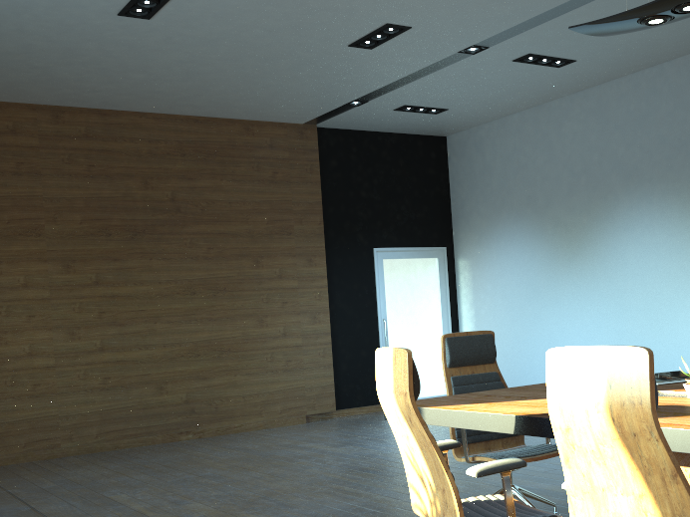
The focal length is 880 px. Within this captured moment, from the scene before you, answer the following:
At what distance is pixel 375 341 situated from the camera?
11.6 m

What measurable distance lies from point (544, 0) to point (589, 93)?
317 centimetres

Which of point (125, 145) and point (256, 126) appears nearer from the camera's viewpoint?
point (125, 145)

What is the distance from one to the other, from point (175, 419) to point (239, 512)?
4292 millimetres

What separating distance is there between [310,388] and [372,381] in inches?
38.6

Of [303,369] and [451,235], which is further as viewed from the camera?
[451,235]

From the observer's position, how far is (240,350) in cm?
1047

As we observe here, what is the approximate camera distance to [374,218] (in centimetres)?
1173

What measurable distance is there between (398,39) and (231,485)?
4.15 m

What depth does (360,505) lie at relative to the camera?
5.79 metres

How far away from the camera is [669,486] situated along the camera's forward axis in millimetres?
2344

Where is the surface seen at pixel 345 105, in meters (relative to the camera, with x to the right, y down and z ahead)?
(0.01, -1.76, 10.34)

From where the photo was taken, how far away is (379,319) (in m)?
11.6

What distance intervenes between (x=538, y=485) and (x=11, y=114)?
662 cm

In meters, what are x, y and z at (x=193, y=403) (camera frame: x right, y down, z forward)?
(-1.73, 1.67, 10.10)

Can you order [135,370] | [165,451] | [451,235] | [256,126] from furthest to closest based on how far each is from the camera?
[451,235] → [256,126] → [135,370] → [165,451]

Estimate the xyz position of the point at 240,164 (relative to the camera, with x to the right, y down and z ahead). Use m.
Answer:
(-1.23, -1.11, 10.70)

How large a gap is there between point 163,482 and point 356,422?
362 cm

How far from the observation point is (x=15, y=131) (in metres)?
9.43

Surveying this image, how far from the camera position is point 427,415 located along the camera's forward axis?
13.7 ft

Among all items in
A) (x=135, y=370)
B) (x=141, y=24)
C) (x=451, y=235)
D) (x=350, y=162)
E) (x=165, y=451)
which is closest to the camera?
(x=141, y=24)

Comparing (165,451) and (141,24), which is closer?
(141,24)

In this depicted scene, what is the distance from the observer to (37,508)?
654cm
